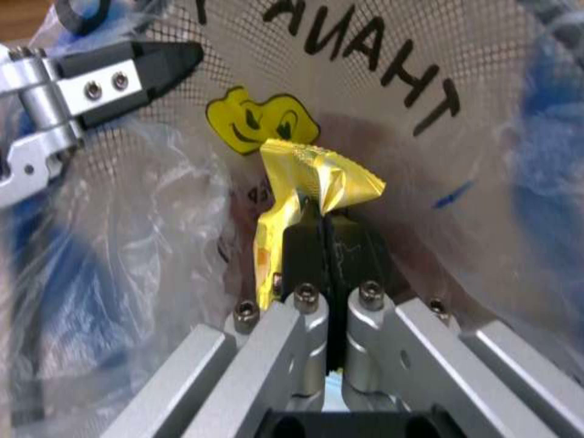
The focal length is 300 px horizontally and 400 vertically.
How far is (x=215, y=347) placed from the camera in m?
0.07

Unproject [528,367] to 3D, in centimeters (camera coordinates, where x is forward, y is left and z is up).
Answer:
(6.5, -5.2, -2.4)

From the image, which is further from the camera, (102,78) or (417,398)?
(102,78)

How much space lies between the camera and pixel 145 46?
12.9cm

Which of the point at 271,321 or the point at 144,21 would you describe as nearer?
the point at 271,321

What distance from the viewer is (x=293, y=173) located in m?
0.13

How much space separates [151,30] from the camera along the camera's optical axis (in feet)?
0.43

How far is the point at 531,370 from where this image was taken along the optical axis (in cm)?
6.4

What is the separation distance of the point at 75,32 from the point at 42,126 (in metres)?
0.04

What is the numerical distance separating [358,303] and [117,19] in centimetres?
12.8

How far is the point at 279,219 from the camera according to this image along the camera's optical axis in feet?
0.42

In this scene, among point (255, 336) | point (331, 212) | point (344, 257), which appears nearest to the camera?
point (255, 336)

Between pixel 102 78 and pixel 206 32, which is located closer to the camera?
pixel 102 78

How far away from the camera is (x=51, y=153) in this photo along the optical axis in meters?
0.10

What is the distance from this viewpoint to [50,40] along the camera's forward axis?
11.4 cm

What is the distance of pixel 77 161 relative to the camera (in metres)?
0.12

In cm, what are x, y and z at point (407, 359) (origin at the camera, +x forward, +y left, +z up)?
(7.5, -2.9, -2.6)

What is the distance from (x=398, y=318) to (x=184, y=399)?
0.173ft

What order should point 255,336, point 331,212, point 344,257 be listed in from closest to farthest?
point 255,336 → point 344,257 → point 331,212

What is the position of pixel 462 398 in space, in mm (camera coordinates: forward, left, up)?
(59, -34, -27)

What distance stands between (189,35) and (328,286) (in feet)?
0.37

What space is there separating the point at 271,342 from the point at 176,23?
12.1cm
